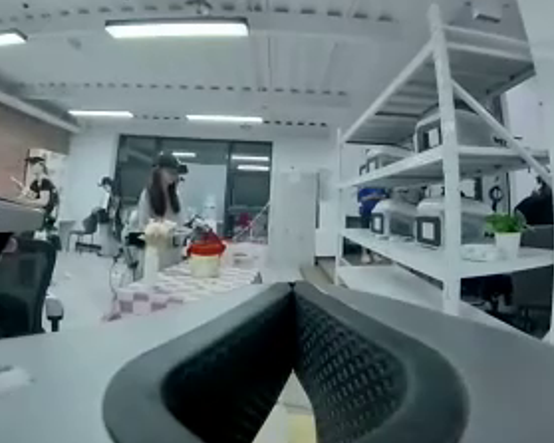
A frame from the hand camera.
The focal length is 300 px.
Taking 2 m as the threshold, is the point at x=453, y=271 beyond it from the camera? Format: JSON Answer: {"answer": false}
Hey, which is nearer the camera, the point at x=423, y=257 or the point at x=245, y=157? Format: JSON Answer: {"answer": "point at x=423, y=257"}
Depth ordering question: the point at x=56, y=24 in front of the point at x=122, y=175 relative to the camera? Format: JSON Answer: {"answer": true}
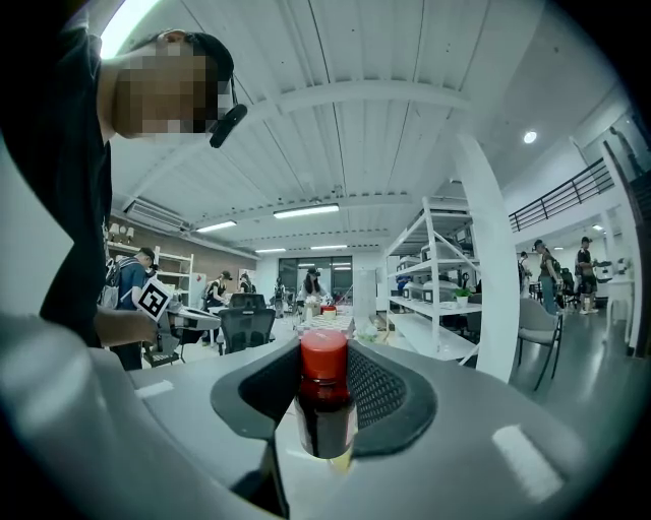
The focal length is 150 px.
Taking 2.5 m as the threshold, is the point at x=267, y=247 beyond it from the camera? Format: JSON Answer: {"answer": true}
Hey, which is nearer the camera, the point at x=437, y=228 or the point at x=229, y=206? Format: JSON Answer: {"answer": "point at x=437, y=228"}
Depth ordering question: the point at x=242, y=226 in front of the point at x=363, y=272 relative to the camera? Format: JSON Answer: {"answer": true}
